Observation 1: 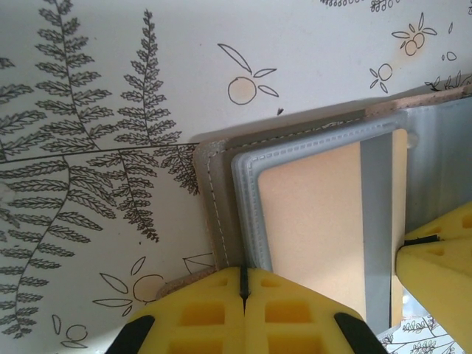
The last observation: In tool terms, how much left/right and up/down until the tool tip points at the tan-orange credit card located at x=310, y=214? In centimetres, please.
right by 2.1 centimetres; up by 2.2 centimetres

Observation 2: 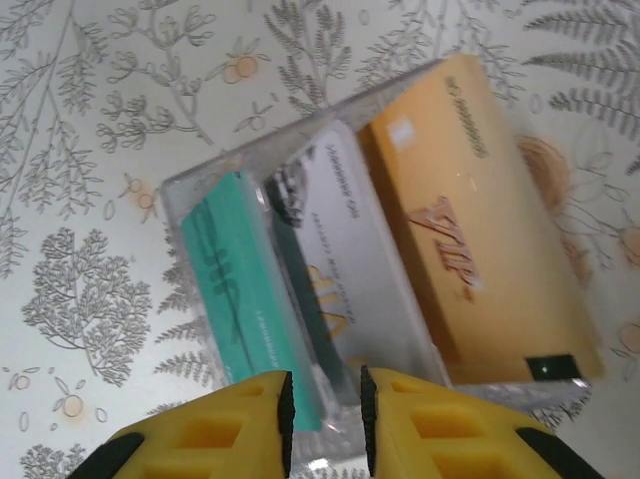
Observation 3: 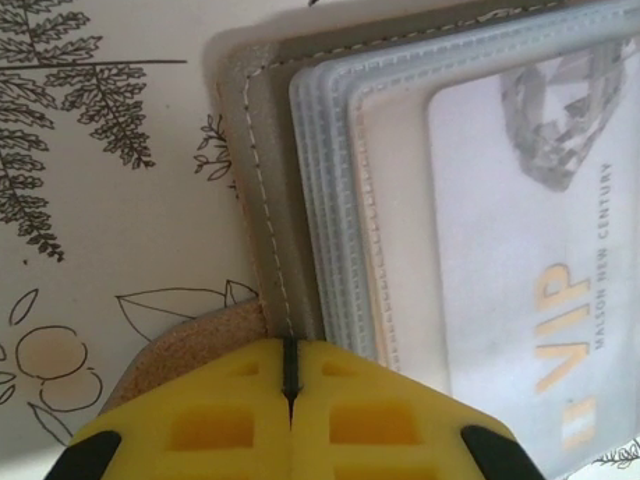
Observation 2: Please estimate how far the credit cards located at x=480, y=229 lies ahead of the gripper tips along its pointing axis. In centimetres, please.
3.1 centimetres

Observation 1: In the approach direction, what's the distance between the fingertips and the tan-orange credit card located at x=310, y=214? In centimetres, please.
0.7 centimetres

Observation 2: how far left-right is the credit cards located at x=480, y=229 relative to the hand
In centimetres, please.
right by 4.3 centimetres

